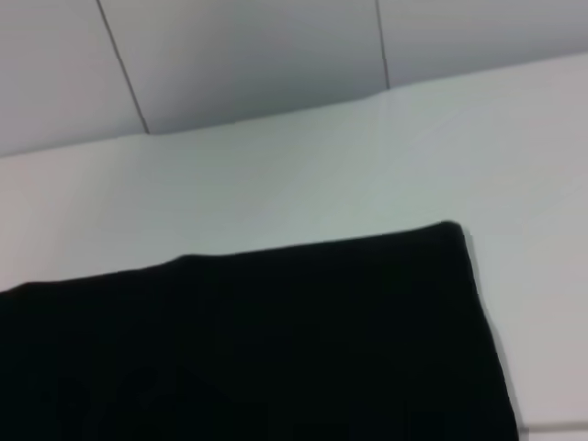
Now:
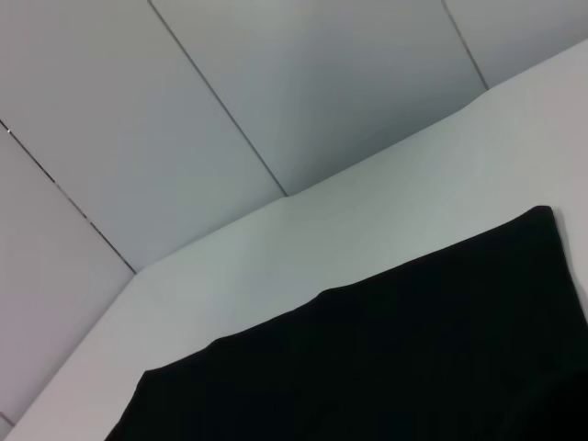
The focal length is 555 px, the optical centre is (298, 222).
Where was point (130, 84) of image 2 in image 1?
out of view
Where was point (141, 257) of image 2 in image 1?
out of view
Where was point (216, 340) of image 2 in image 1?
[27, 283]
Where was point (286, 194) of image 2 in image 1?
[148, 131]
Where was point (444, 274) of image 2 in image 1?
[336, 270]
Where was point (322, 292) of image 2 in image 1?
[181, 256]
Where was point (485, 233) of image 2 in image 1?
[386, 236]
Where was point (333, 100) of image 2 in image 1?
[232, 43]
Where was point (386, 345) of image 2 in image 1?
[258, 340]
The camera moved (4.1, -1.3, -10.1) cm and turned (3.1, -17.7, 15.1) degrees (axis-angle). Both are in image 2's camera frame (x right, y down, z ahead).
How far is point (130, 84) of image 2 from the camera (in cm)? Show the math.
In image 1: out of view, so can't triangulate
Depth ≈ 96.7 cm
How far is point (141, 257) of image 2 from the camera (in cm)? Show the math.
In image 1: out of view, so can't triangulate
Depth ≈ 116.7 cm
